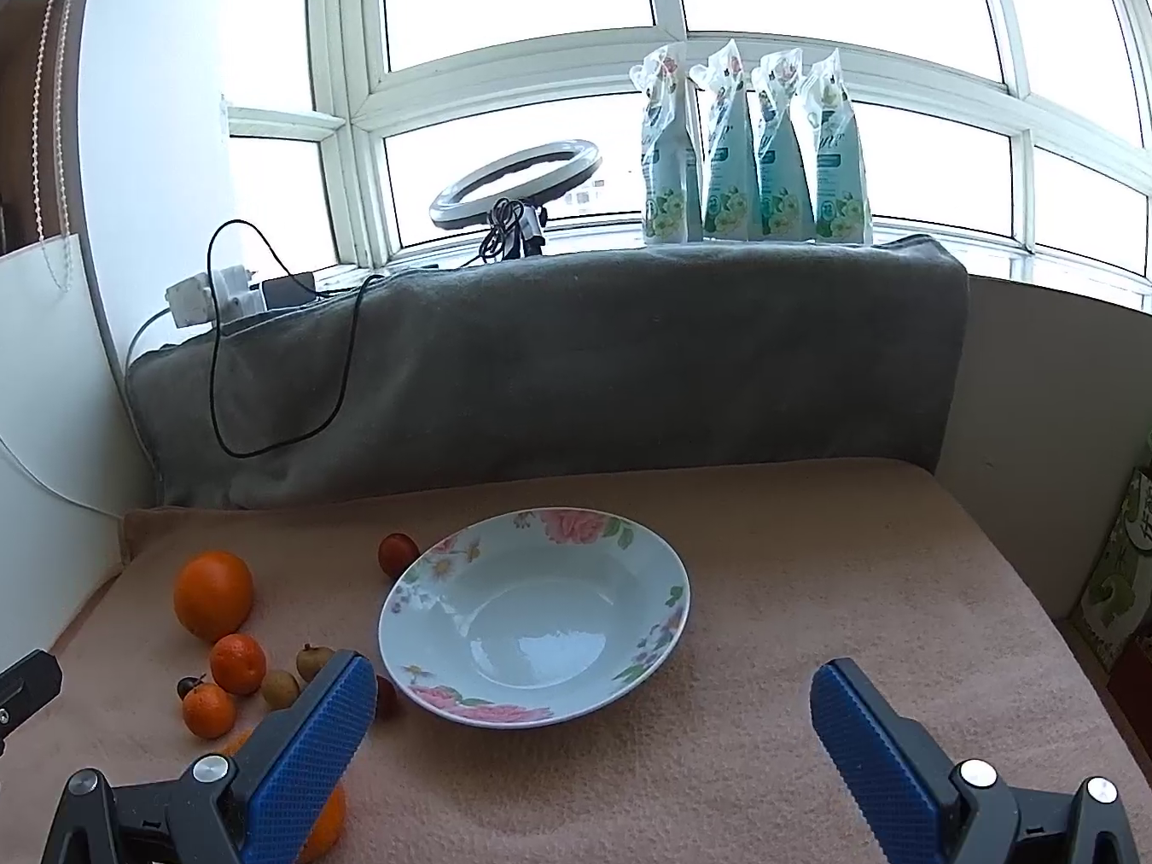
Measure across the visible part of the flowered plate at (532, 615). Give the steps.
Real span ≈ 17.6 cm
Edge pixels: (379, 648), (689, 586)
Span in pixels = √((689 − 379)² + (648 − 586)²) = 316 px
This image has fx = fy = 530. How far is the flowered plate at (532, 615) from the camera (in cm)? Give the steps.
Depth = focal length × real span ÷ span in pixels = 530 × 17.6 ÷ 316 = 29.5 cm
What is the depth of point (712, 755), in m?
0.221
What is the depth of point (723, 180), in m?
0.449
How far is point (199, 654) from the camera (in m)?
0.310
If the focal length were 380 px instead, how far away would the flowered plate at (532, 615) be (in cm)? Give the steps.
Depth = focal length × real span ÷ span in pixels = 380 × 17.6 ÷ 316 = 21.2 cm
